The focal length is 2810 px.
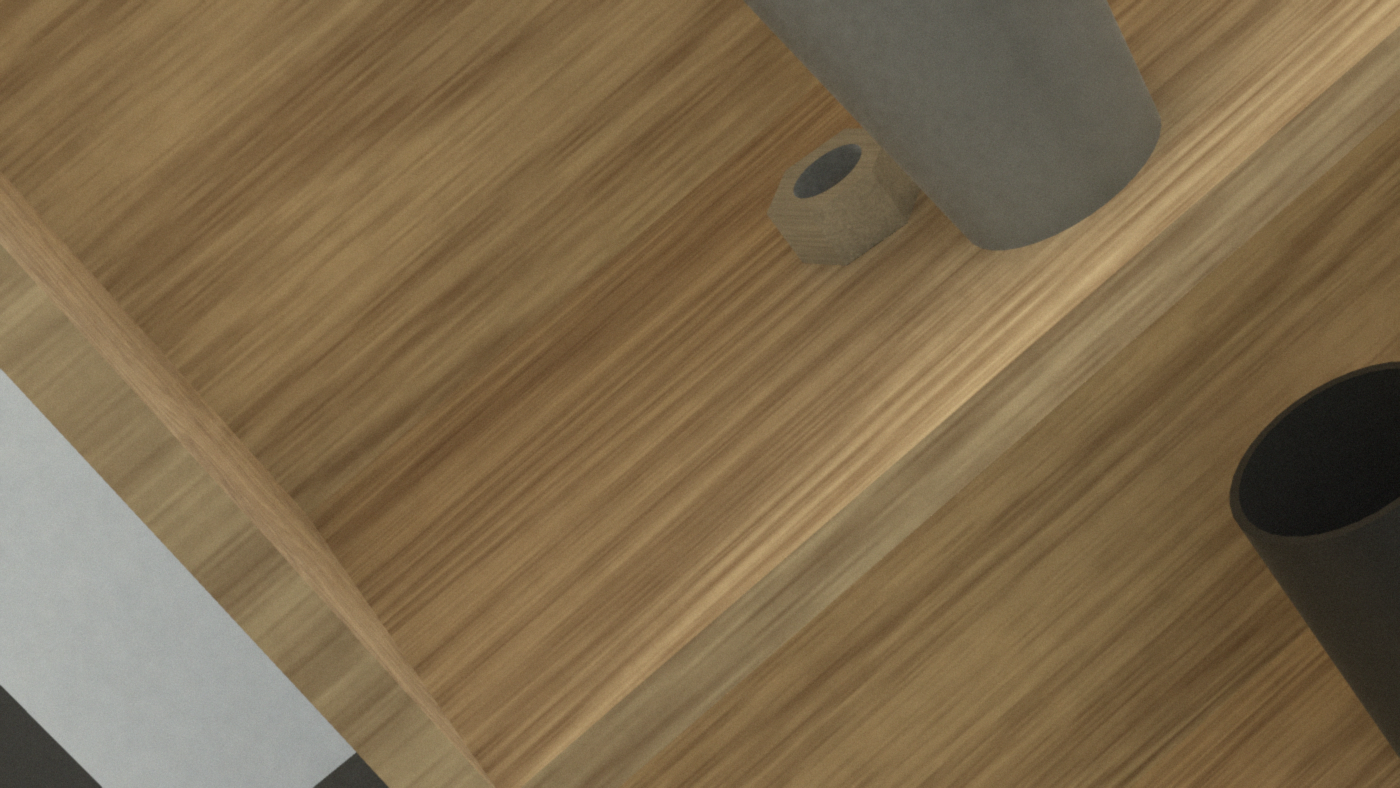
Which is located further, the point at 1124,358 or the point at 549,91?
the point at 1124,358

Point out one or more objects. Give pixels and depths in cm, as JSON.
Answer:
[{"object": "nut", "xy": [842, 199], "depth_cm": 68.5}]

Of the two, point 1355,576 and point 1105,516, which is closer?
point 1355,576

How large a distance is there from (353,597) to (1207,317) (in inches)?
12.14

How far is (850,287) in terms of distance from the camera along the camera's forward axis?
0.683 metres

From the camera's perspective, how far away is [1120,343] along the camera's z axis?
61.8cm

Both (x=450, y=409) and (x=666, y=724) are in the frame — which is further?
(x=450, y=409)

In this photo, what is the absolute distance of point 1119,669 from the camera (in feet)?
2.887

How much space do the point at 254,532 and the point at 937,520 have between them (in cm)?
32.4

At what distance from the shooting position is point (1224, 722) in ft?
2.920

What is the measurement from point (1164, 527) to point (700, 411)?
0.793 ft

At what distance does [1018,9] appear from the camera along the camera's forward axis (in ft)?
2.003

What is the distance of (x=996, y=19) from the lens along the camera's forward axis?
1.998 ft

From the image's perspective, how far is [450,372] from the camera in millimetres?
777

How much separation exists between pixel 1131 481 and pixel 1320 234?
95 millimetres

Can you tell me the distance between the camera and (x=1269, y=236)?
856mm

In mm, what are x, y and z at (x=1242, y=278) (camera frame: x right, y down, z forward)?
(165, -35, 856)

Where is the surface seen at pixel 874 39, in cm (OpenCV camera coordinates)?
(3.8, -7.7, 61.0)
